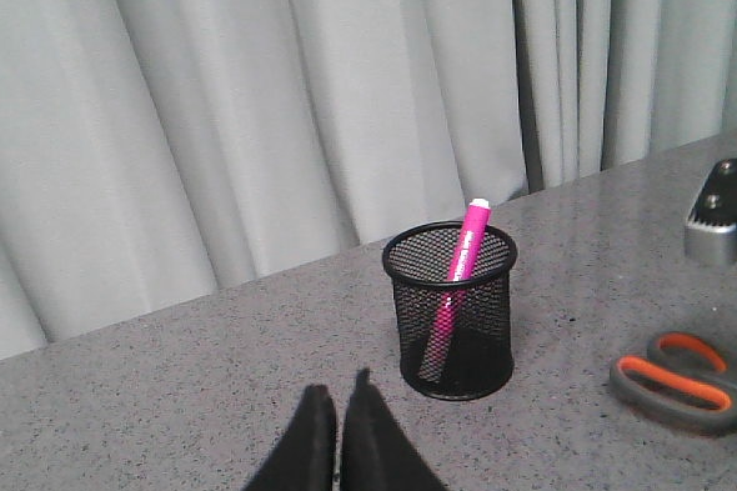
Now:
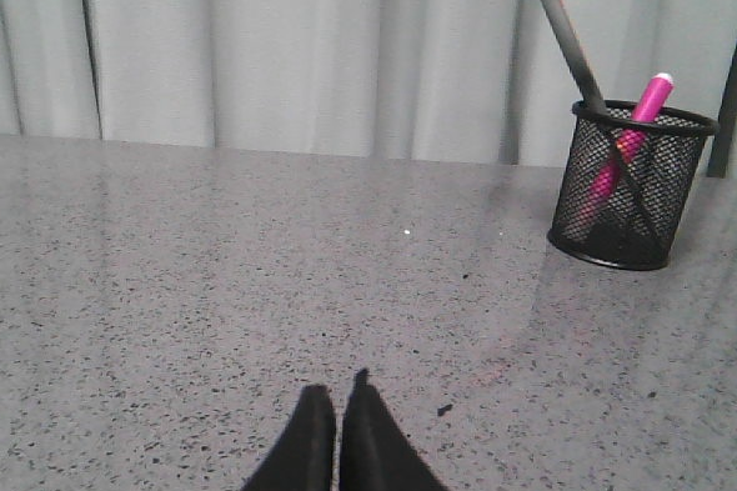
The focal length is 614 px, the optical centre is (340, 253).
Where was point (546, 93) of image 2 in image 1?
[362, 176]
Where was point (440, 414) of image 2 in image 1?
out of view
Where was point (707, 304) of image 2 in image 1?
[555, 420]
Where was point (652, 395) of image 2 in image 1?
out of view
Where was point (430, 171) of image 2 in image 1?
[278, 293]
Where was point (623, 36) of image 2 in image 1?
[414, 109]
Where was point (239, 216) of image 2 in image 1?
[93, 469]
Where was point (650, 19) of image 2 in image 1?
[433, 83]
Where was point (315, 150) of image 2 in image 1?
[156, 307]
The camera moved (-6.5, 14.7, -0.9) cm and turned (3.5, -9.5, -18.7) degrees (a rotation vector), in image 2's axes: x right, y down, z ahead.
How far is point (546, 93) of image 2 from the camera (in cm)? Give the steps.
Same point in image 1: (362, 176)
Lens distortion: small
With the camera's turn undone = (362, 176) rotated by (-3.5, 9.5, 18.7) degrees = (481, 240)
Shift in y = 240 - 93 = 147 px
Pixels from centre = 240 - 253 = -13 px
Depth = (focal length * move down - pixels from centre * move ahead) / shift = (614 * 14.7 - (-13) * (-0.9)) / 147 = (9025.8 - 11.7) / 147 = 9014.1 / 147 = 61.3 cm
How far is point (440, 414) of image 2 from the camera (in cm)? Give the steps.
Same point in image 1: out of view, so can't triangulate
Depth ~ 25.6 cm
